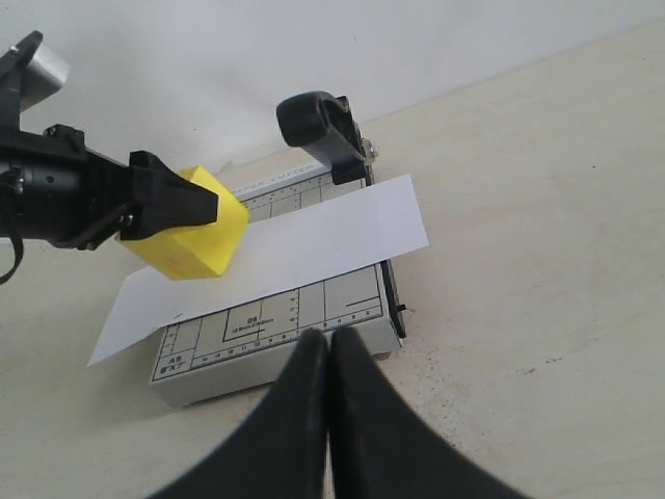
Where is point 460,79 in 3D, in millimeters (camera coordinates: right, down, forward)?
(152, -172, 602)

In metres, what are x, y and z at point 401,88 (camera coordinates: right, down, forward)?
(0.083, -0.162, 0.606)

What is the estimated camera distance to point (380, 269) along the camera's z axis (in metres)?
0.362

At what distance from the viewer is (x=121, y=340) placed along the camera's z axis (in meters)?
0.413

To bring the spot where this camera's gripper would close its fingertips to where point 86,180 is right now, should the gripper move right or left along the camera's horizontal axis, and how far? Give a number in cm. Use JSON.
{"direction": "left", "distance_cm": 13.6}

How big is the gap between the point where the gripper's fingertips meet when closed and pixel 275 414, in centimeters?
4.1

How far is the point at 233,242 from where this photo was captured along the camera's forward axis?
1.231 feet

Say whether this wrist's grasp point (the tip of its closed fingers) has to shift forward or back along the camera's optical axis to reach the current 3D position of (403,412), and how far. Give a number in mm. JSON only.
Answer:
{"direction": "back", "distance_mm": 39}

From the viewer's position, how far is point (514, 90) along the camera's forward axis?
56.4 centimetres

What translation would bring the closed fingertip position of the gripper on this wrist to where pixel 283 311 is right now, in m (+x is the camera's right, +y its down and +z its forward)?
(-0.034, 0.029, 0.247)

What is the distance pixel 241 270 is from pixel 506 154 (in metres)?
0.266

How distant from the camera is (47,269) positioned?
0.636 metres

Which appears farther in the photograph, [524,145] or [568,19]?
[568,19]

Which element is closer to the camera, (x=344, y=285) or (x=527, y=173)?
(x=344, y=285)

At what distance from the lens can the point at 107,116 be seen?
2.001 feet

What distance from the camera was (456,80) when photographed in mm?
603

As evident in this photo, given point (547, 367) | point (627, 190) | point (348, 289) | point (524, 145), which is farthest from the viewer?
point (524, 145)

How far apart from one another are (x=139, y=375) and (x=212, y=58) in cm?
34.3

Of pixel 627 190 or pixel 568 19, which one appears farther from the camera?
pixel 568 19

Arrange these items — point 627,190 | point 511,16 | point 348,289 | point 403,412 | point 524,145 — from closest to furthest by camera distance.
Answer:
point 403,412 → point 348,289 → point 627,190 → point 524,145 → point 511,16

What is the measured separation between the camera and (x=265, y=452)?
6.9cm

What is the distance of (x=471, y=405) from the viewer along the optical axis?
11.94 inches

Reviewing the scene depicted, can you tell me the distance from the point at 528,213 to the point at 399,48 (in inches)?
10.37

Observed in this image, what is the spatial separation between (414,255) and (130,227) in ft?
0.727

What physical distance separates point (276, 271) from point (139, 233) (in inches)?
5.01

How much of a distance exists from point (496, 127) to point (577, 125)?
7.5 centimetres

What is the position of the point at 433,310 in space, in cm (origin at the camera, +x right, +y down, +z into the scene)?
(7.4, 6.0, 36.8)
